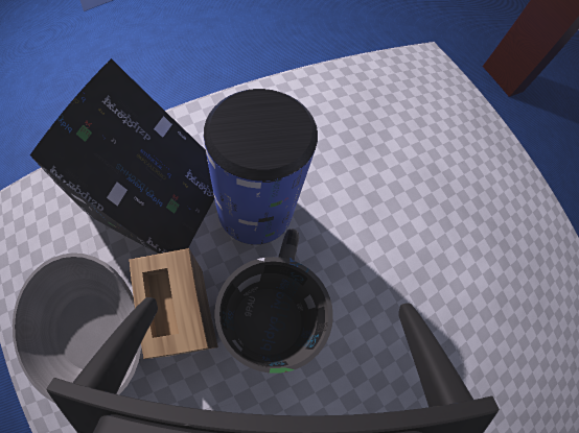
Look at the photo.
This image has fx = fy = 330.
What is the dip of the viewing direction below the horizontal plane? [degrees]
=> 67°.
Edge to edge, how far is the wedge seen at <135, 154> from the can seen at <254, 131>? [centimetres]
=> 0.6 cm.
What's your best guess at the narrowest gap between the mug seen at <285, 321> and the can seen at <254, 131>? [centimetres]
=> 0.9 cm.
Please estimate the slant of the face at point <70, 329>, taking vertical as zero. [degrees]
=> 90°.
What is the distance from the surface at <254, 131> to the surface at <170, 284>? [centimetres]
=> 10.7 cm.
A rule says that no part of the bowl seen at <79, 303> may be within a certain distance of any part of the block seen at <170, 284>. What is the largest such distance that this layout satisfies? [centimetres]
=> 0.6 cm.
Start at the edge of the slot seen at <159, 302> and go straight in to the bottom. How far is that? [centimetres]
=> 1.2 cm.
